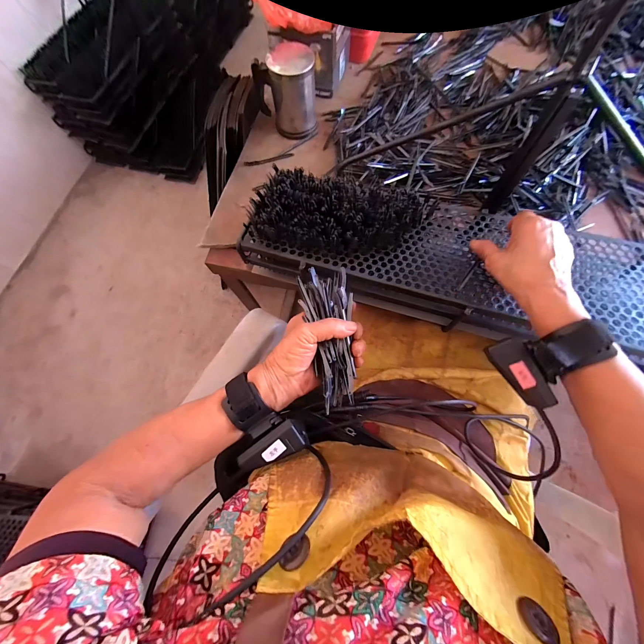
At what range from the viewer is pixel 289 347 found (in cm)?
27.9

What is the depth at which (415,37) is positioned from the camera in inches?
24.63

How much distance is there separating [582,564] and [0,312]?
64.65 inches

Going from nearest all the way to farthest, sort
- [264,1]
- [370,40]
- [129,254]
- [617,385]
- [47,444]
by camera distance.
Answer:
[617,385]
[264,1]
[370,40]
[47,444]
[129,254]

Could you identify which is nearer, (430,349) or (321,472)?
(321,472)

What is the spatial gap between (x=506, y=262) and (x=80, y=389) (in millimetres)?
1276

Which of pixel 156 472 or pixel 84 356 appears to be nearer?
pixel 156 472

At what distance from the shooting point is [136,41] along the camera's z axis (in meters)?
0.952

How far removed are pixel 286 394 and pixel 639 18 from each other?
1.039 m

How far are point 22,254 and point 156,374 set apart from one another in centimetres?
77.4

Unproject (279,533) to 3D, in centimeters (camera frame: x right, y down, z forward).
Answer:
(-3.3, 16.3, 21.6)

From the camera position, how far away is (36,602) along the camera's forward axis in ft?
0.496

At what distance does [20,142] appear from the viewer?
1.001m

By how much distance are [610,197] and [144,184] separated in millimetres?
1491

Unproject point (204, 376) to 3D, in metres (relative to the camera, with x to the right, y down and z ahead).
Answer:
(-0.140, 0.064, 0.331)

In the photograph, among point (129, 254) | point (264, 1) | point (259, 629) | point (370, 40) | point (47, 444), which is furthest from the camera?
point (129, 254)

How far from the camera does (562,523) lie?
1.201ft

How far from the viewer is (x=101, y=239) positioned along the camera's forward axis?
43.74 inches

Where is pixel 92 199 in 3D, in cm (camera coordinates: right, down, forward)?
(-98.1, -52.1, 118.9)

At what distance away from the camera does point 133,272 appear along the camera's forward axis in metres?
1.078

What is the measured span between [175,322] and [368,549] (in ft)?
3.243

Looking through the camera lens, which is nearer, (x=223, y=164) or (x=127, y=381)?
(x=223, y=164)

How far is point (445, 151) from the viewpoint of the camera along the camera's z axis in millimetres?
510
